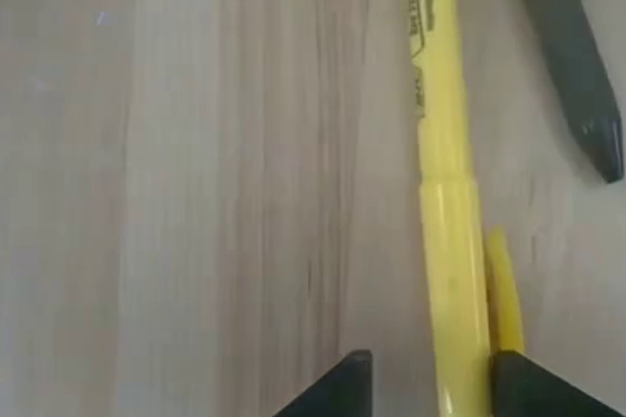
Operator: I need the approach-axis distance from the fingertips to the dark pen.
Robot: The dark pen lies ahead of the gripper tips, along the gripper axis, by 0.5 inches.
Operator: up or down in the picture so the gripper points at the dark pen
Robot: To face the dark pen head-on, the arm should shift in its camera frame up.
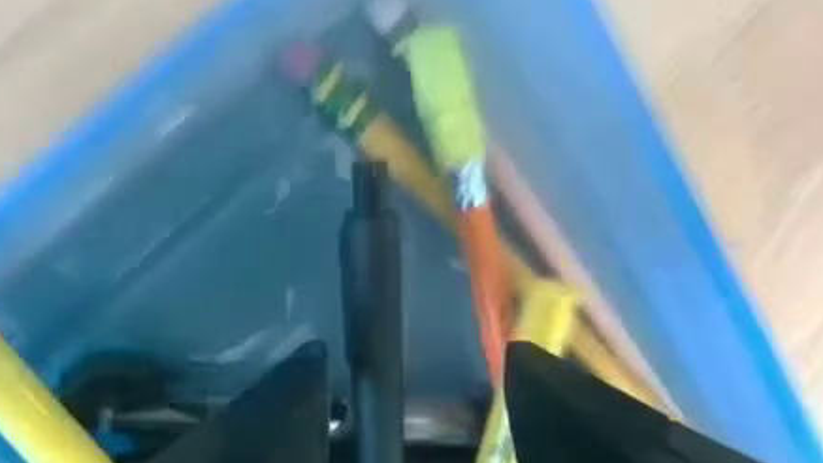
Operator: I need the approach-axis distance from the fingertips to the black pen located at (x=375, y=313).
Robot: The black pen located at (x=375, y=313) lies ahead of the gripper tips, along the gripper axis, by 0.4 inches.
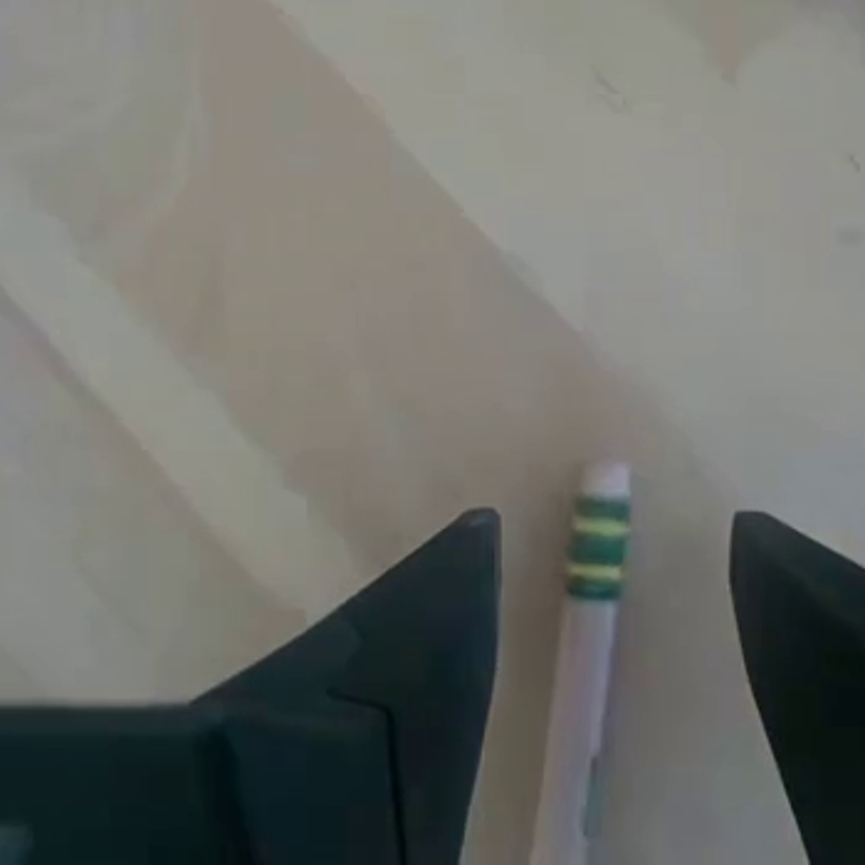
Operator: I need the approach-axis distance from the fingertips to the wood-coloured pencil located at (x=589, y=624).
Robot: The wood-coloured pencil located at (x=589, y=624) lies ahead of the gripper tips, along the gripper axis, by 0.2 inches.
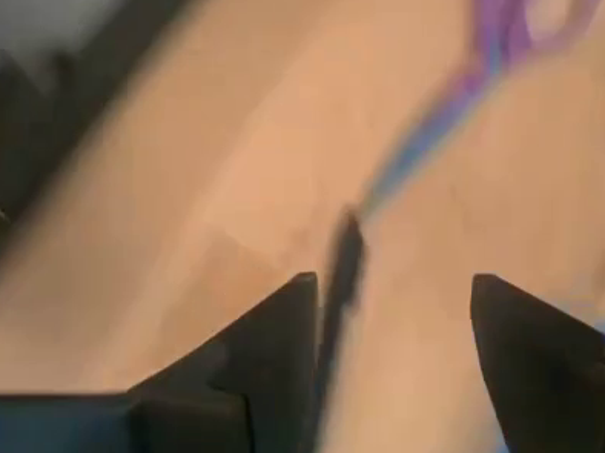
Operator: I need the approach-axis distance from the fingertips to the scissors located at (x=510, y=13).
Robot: The scissors located at (x=510, y=13) lies ahead of the gripper tips, along the gripper axis, by 7.3 inches.
